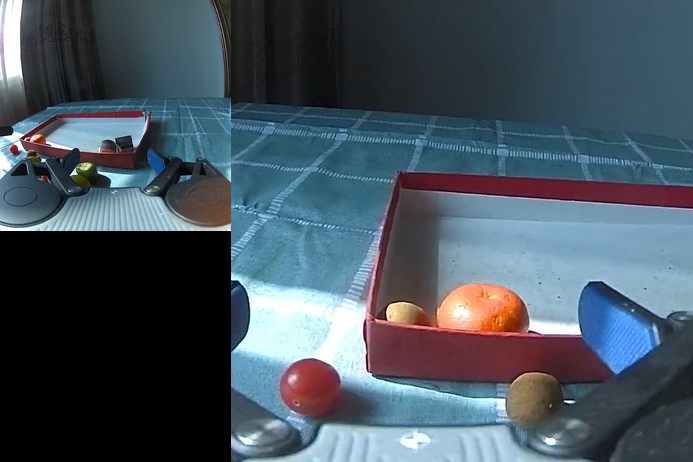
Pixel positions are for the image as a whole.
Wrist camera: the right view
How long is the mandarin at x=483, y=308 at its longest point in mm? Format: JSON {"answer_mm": 42}
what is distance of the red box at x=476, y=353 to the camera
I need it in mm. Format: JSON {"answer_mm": 216}
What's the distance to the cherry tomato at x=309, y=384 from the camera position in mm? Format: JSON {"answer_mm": 193}
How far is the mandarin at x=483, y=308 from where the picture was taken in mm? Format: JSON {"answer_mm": 230}
